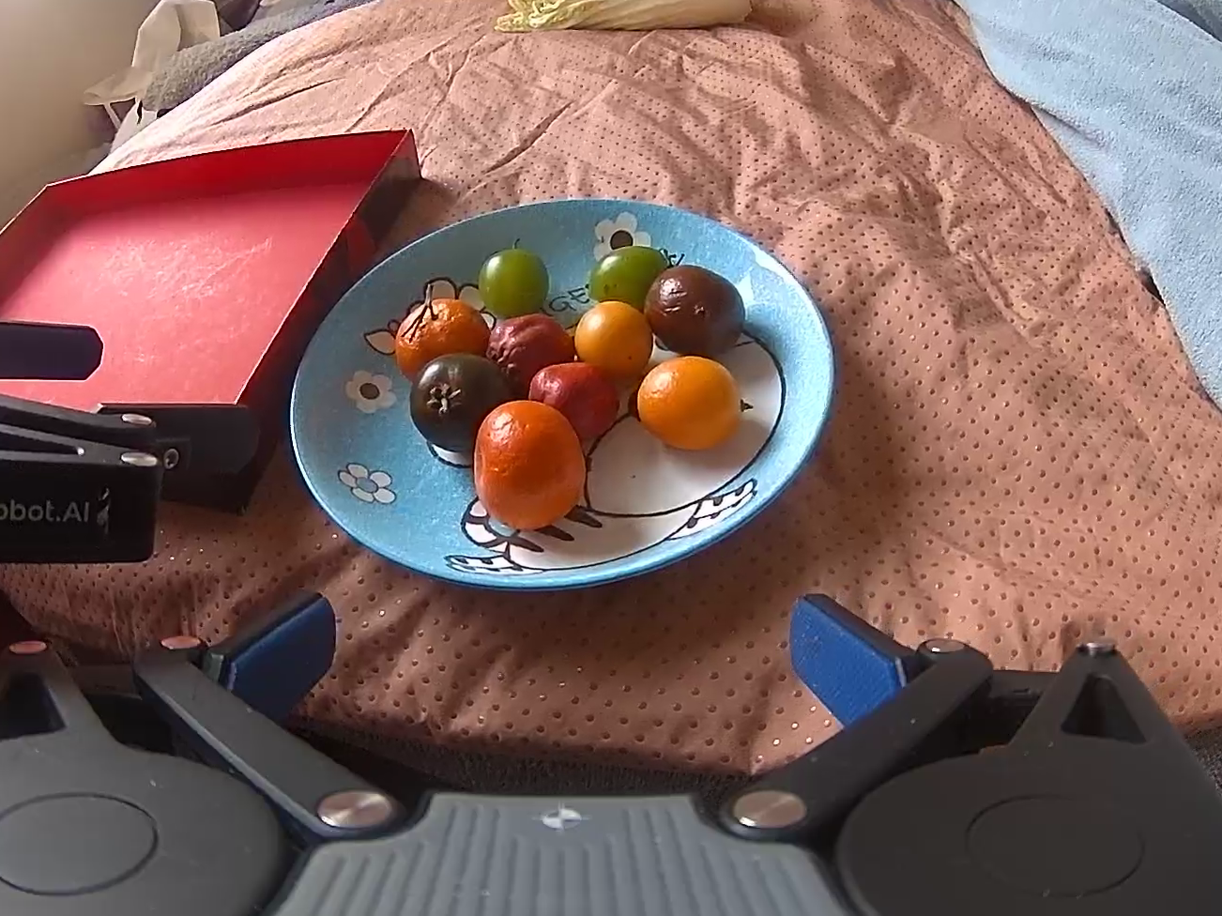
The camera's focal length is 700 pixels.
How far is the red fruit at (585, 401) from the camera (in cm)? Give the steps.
True span ≈ 3.0 cm
Opposite edges: (545, 367), (611, 424)
Span in pixels = √((611 − 545)² + (424 − 367)²) = 87 px
Distance from the camera = focal length × true span / span in pixels = 700 × 3.0 / 87 = 24.1 cm
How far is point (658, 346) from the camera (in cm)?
27.2
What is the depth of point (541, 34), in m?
0.487
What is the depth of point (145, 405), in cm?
14.4
